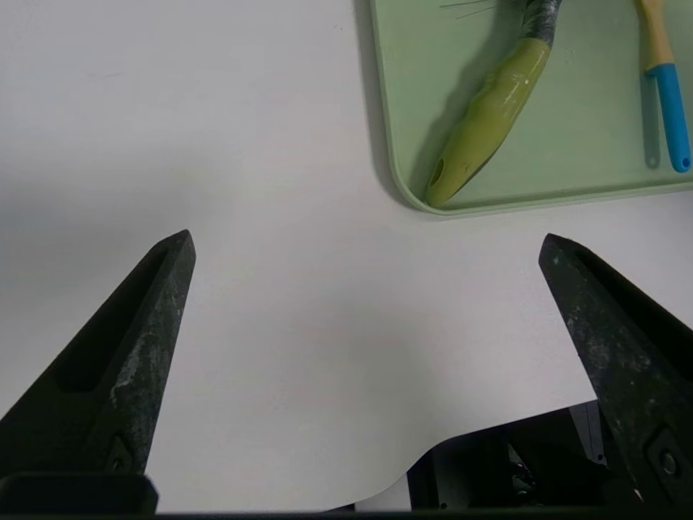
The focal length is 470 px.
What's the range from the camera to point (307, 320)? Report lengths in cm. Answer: 27.2 cm or so.
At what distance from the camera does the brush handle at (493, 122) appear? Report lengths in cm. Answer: I'd estimate 27.4 cm.
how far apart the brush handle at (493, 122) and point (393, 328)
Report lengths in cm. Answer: Somewhere around 13.5 cm.
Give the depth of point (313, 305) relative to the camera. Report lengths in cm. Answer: I'd estimate 27.3 cm.
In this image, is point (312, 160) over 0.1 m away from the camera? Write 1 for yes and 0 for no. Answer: 1
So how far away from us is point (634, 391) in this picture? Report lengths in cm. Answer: Estimated at 8.9 cm.
